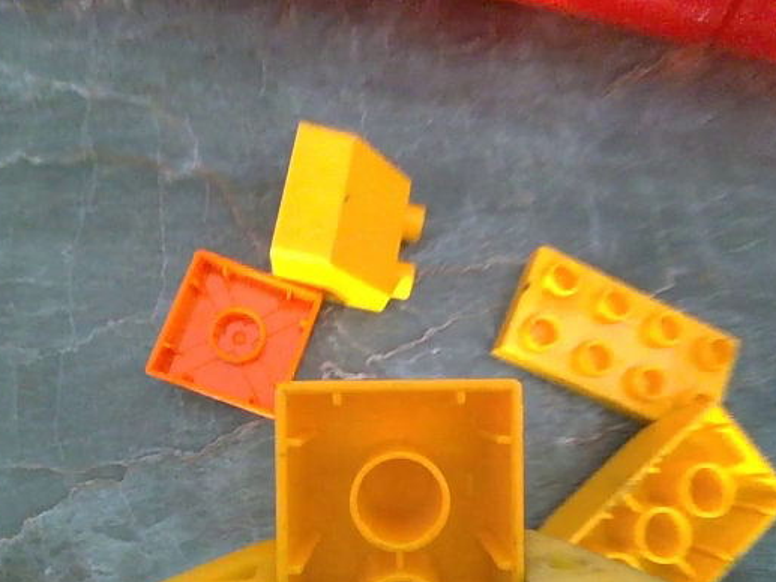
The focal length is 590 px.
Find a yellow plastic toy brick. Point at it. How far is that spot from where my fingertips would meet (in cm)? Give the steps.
Where the fingertips would meet: pixel (409, 567), depth ≈ 9.4 cm
Yellow plastic toy brick: pixel (401, 471), depth ≈ 8.2 cm
Ahead = object depth - fingertip depth = 8.2 - 9.4 = -1.2 cm
Right of the fingertips ≈ -0.1 cm
Down from the fingertips ≈ -1.8 cm
Distance = √(ahead² + right² + down²) = √((-1.2)² + (-0.1)² + (-1.8)²) = 2.2 cm
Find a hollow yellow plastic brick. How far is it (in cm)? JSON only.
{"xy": [347, 213], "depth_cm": 13.0}
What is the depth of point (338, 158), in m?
0.13
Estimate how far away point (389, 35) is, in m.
0.17
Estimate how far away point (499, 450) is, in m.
0.08
